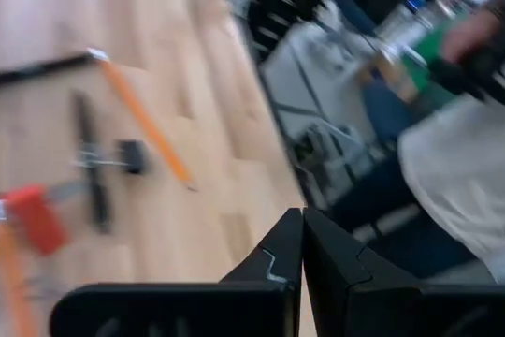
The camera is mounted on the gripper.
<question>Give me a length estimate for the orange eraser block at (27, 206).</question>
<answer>5.0 centimeters</answer>
